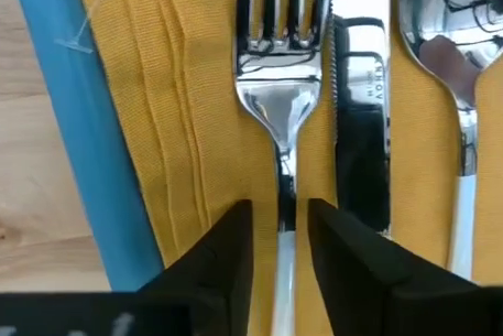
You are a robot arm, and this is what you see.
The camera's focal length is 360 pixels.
**Question:** If air were blown at the ribbed yellow-orange cloth napkin at (x=164, y=89) from the outside inward toward the photo's middle, which way would the ribbed yellow-orange cloth napkin at (x=164, y=89) be pushed, left or right?
A. left
B. right
**Answer:** B.

**Question:** Which side edge of the image, right or left, would the ribbed yellow-orange cloth napkin at (x=164, y=89) reach first if pushed sideways along the shortest route out?
A. right
B. left
**Answer:** B.

